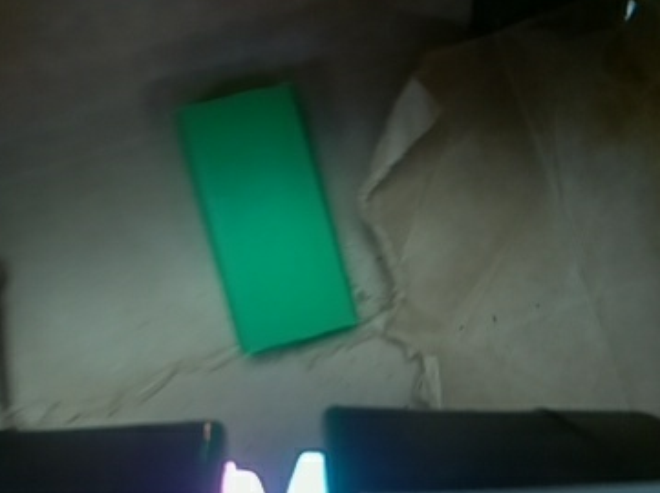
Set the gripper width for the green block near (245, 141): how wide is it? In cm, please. 3.1
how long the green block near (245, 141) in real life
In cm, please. 6.5
